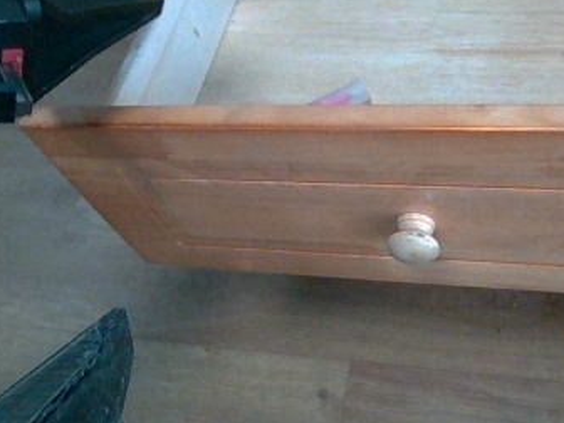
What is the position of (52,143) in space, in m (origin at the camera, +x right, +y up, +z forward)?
(-0.115, 0.035, 0.348)

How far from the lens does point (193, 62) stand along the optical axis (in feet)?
1.50

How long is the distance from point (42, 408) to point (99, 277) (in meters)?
0.74

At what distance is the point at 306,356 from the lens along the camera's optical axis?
668mm

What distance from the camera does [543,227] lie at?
0.31 metres

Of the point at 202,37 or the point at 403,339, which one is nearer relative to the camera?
the point at 202,37

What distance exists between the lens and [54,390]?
0.08m

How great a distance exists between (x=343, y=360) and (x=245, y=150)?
39.5 centimetres

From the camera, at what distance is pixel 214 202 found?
0.36m

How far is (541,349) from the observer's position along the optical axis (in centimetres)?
60.2

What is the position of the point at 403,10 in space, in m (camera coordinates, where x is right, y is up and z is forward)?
(0.087, 0.143, 0.465)

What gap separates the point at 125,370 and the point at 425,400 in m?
0.55

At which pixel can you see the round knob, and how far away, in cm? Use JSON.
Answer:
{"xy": [413, 240], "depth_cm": 31.2}

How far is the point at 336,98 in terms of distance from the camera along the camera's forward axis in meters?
0.43

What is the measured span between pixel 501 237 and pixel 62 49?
0.22 metres

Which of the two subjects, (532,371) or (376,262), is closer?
(376,262)

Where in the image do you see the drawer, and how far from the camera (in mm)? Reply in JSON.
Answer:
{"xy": [306, 212], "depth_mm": 344}

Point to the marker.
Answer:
(343, 94)

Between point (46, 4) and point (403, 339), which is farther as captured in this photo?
point (403, 339)

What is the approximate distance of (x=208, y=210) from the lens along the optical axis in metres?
0.37
